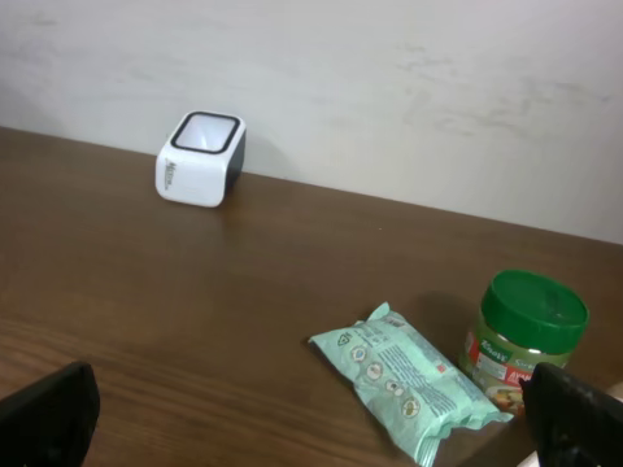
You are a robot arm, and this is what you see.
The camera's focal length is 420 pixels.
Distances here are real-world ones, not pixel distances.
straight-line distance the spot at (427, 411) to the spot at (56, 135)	28.0 inches
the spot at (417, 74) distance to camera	21.3 inches
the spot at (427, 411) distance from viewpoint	10.0 inches
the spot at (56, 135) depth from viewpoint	27.1 inches
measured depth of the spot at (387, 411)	10.6 inches
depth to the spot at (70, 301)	14.0 inches
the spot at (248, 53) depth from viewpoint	22.4 inches
